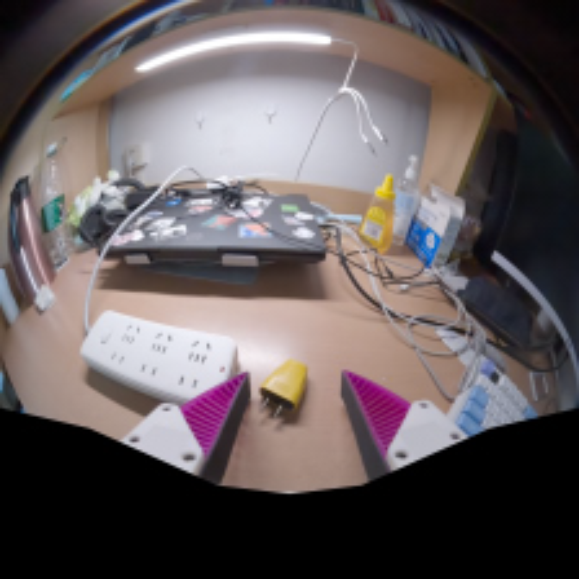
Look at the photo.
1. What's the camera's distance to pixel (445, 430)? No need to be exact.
0.06 m
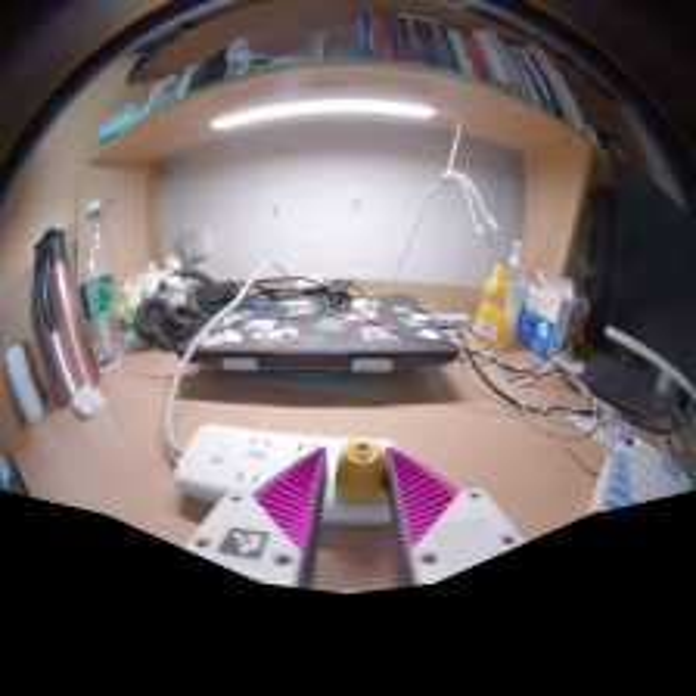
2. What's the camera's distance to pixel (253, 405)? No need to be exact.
0.30 m
